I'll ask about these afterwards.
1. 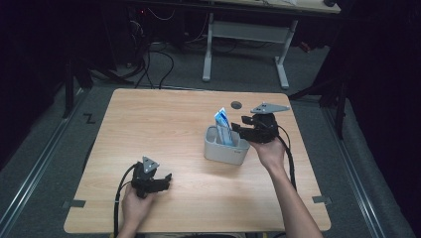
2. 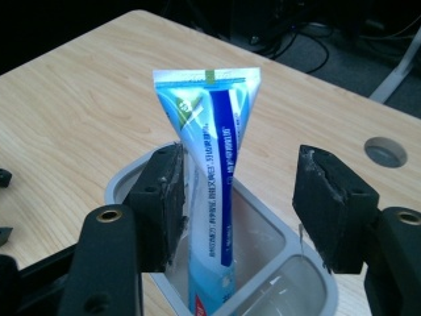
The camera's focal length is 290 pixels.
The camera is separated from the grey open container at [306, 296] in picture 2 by 15.6 centimeters.
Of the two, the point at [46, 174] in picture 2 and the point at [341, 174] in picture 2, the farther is the point at [46, 174] in picture 2.
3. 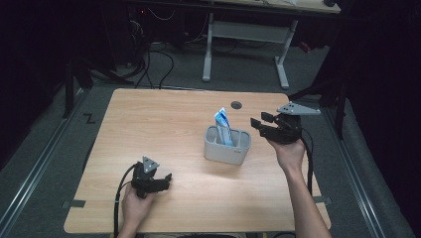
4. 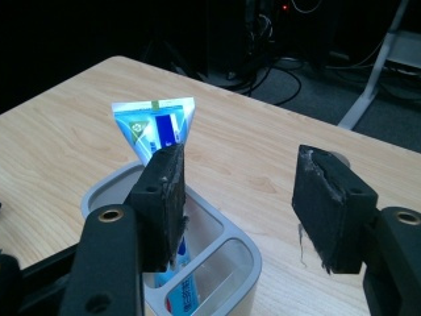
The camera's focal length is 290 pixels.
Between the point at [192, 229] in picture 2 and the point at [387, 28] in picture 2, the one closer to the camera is the point at [192, 229] in picture 2.
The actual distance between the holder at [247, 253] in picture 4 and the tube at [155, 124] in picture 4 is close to 11.0 centimeters.
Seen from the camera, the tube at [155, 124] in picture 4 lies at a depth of 20.1 centimeters.
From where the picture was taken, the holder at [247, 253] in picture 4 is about 19.9 centimeters away.
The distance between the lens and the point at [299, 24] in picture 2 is 170.1 centimeters.
